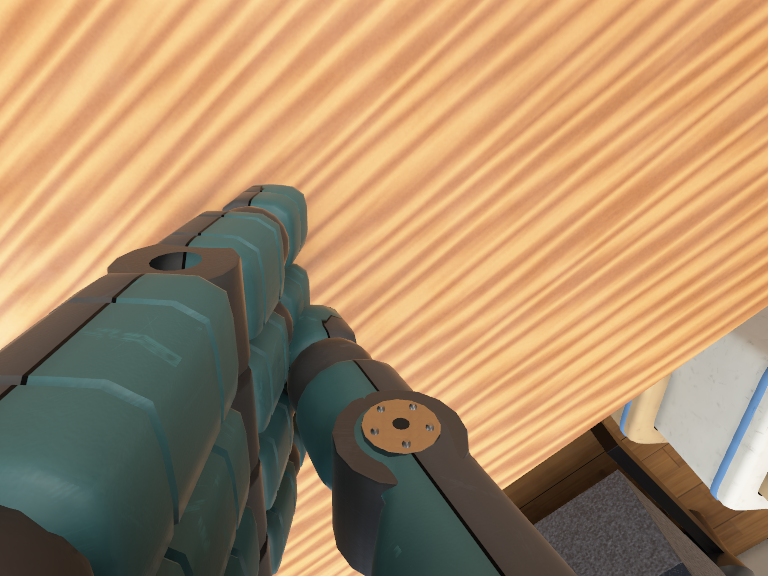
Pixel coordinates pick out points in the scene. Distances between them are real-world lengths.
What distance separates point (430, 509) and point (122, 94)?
28.1 centimetres

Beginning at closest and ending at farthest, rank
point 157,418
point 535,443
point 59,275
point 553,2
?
1. point 157,418
2. point 553,2
3. point 59,275
4. point 535,443

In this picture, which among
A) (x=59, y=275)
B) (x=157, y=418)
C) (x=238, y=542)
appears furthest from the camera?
(x=59, y=275)

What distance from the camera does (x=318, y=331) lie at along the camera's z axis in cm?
15.3

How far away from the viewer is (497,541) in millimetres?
83

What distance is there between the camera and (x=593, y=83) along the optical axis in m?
0.293

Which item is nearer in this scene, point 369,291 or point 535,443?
point 369,291

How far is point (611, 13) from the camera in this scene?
0.277 meters

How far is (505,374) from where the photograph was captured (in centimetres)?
38.8

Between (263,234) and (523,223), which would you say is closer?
(263,234)

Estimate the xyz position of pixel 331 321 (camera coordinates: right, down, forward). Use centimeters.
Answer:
(-1.8, 1.1, 16.0)

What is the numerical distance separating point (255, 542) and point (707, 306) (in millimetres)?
395

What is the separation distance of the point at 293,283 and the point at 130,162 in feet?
0.617

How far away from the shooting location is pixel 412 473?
97 millimetres

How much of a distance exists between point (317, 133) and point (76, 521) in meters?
0.268

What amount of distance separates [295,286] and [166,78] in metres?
0.183

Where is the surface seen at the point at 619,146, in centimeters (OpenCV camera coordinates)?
(15.5, -9.3, 31.3)

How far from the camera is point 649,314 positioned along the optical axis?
377 mm

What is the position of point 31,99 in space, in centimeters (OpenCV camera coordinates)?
(-19.5, -10.5, 26.4)

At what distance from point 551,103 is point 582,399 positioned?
24.8cm

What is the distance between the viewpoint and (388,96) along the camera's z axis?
28.4cm

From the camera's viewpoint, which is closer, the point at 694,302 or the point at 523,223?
the point at 523,223

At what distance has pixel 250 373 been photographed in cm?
11.0
